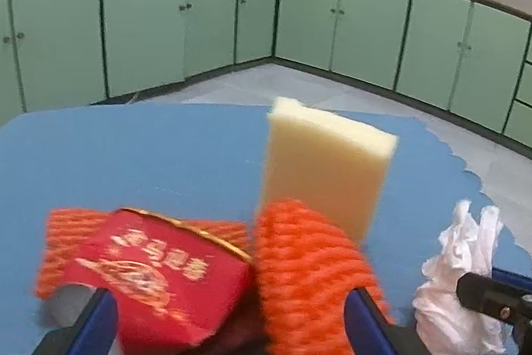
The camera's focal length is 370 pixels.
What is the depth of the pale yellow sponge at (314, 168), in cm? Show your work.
Actual size ≈ 7.3 cm
Edge pixels: (266, 152), (381, 191)
Apparent size = sqrt((381 - 266)^2 + (191 - 152)^2) = 121 px
Distance from the camera = focal length * actual size / apparent size = 370 * 7.3 / 121 = 22.3 cm
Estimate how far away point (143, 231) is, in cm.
19.9
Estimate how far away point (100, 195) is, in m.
0.290
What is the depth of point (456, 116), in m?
1.872
